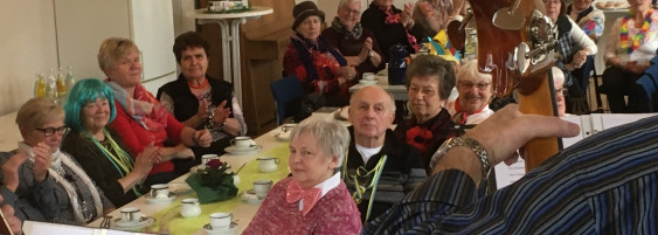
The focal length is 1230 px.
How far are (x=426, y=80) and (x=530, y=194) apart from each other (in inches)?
172

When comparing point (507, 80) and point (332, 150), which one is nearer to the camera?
point (507, 80)

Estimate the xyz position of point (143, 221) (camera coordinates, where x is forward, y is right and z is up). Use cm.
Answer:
(449, -68, -38)

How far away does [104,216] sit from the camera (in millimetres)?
4603

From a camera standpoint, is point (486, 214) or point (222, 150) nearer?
point (486, 214)

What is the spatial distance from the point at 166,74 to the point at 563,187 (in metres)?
7.66

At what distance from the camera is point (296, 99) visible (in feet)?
25.4

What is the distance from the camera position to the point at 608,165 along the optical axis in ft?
4.25

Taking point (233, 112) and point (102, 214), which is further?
point (233, 112)

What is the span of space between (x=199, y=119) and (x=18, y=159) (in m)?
2.30

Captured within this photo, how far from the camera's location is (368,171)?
16.8 ft

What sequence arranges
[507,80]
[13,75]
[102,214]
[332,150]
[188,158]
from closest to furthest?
[507,80], [332,150], [102,214], [188,158], [13,75]

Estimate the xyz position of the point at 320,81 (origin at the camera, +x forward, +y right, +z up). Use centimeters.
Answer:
(855, -6, 25)

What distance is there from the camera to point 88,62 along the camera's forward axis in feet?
26.7

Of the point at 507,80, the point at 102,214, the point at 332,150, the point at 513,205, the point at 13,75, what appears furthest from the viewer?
the point at 13,75

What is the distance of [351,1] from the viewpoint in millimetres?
9213

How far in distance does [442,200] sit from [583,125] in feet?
2.77

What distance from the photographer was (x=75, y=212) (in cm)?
486

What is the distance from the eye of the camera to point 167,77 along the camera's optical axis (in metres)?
8.88

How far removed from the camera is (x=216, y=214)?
439 cm

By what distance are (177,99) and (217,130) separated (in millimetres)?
298

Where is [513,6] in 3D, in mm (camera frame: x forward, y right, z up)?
(1820, 269, 163)

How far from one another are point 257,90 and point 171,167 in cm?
381
